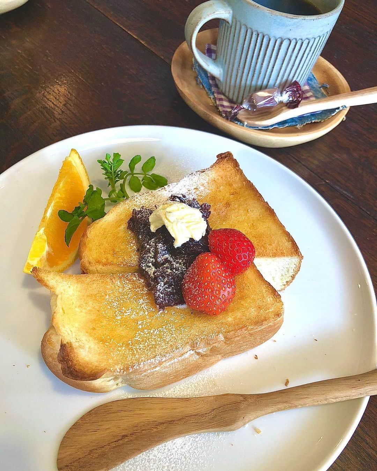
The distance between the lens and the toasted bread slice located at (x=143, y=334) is 301 mm.
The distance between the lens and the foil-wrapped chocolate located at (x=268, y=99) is 383 mm.
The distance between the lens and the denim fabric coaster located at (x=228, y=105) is 398 mm.
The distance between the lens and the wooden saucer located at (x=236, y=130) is 387 mm.
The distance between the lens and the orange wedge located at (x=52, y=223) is 329 mm.
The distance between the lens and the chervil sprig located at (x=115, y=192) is 360 mm.
